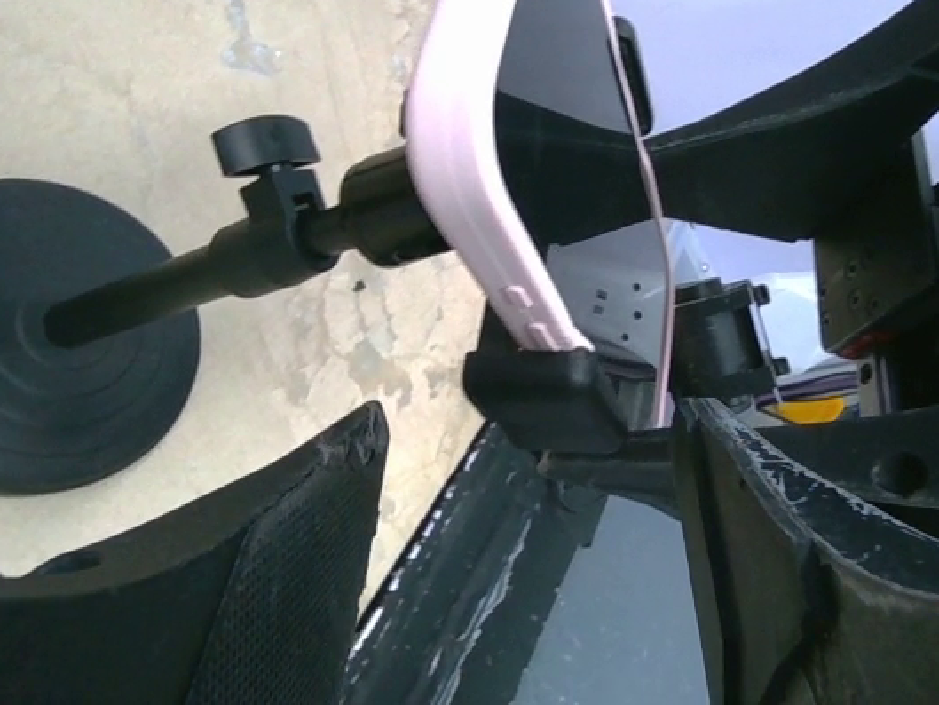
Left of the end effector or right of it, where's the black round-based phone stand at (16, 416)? Left
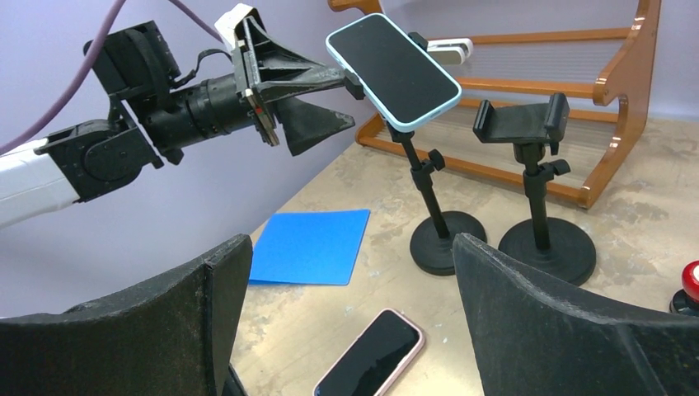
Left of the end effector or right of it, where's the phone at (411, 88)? Right
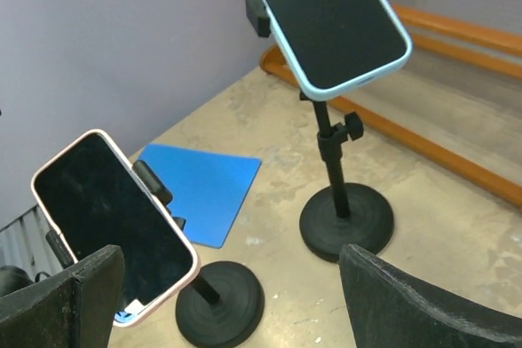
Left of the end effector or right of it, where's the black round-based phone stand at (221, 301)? Left
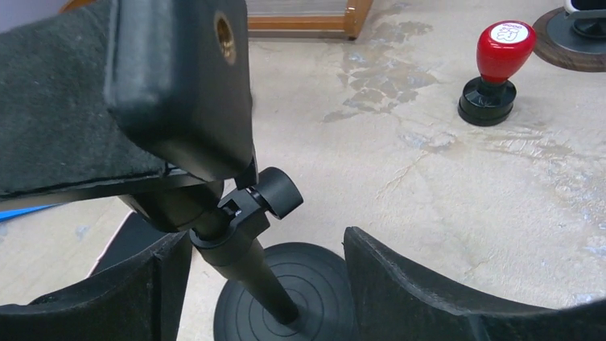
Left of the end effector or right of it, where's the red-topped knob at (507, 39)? Right
